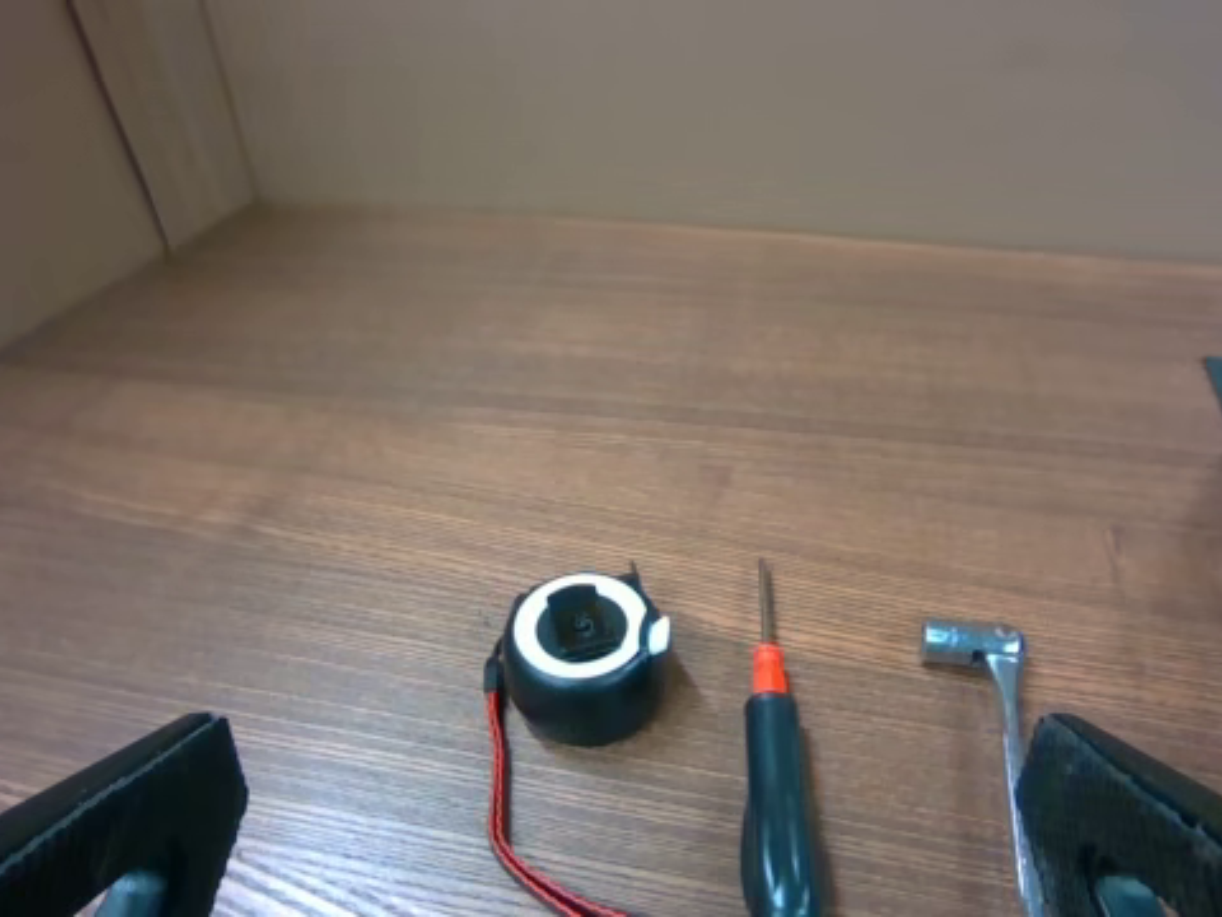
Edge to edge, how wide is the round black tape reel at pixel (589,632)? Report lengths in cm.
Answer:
5.2 cm
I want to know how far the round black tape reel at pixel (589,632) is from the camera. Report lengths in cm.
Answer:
27.0 cm
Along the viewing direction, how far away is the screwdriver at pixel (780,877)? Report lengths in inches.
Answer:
8.6 in
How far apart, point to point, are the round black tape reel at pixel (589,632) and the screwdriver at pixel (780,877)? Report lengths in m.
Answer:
0.092 m
